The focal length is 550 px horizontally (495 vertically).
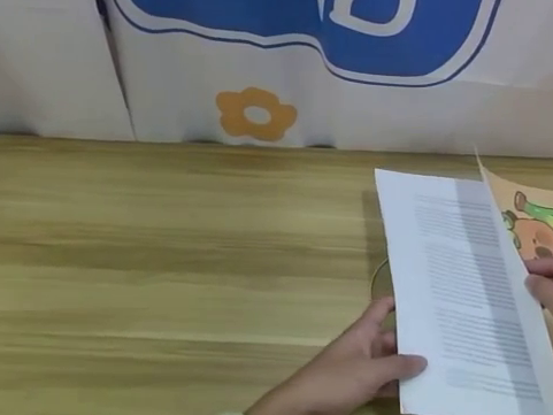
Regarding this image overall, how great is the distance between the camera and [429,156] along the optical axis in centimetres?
73.3

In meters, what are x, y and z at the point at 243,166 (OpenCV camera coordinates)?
(-0.043, -0.059, 0.714)

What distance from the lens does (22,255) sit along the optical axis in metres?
0.616

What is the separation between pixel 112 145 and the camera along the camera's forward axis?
73.5 centimetres

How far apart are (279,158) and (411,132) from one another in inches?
6.91

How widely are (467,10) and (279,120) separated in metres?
0.272

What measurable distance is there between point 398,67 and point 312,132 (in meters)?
0.185

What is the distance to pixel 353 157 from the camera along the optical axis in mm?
735

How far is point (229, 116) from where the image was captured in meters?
0.688

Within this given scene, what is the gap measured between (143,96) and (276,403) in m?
0.427

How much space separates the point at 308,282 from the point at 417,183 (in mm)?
177

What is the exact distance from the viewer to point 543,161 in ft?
2.350

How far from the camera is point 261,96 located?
0.653 metres

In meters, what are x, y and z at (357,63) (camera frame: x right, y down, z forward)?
(0.087, -0.171, 0.573)

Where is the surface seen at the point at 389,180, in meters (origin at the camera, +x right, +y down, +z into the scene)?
(0.128, -0.034, 0.618)

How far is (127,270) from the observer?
60.8cm

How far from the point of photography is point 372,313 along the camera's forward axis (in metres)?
0.497
